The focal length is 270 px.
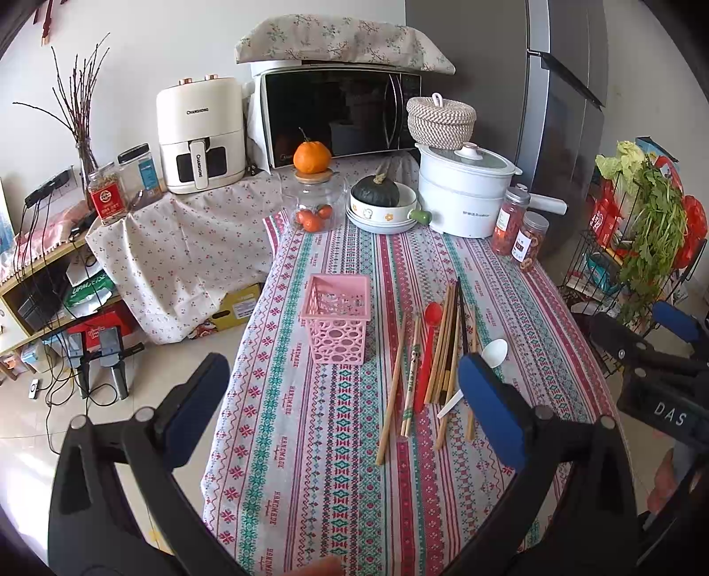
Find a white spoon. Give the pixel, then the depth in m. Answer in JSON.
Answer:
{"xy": [495, 354], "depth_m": 0.337}

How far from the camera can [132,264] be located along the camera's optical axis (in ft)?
1.844

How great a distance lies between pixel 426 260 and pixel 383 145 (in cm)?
39.3

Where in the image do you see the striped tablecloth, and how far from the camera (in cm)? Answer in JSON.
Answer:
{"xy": [309, 465], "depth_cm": 24.7}

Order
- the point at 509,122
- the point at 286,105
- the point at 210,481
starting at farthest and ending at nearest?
the point at 509,122
the point at 286,105
the point at 210,481

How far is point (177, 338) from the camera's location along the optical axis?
0.684 metres

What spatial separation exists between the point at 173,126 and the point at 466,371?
711mm

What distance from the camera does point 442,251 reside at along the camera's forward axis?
546mm

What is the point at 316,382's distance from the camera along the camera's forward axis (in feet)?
1.091

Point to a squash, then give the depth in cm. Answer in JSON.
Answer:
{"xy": [374, 191], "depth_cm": 54.7}

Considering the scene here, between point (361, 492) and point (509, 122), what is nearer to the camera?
point (361, 492)

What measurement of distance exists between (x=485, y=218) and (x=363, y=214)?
0.875 feet

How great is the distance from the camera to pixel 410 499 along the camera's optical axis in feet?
0.691

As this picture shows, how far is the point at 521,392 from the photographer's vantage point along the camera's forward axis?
0.291 metres

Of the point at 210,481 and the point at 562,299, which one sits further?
the point at 562,299

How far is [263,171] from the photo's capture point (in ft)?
2.223

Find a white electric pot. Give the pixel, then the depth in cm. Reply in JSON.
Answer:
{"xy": [465, 195], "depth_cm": 49.6}

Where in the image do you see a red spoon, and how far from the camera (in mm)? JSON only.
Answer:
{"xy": [428, 341], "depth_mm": 370}

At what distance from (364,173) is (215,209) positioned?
1.431 feet

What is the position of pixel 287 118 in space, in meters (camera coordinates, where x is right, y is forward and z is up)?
(-0.126, 0.543, 0.371)

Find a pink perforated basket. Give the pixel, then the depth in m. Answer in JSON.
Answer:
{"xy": [337, 321], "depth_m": 0.298}

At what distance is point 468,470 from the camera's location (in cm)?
22.5

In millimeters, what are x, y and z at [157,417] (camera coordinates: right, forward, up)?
(-56, 61, -42)
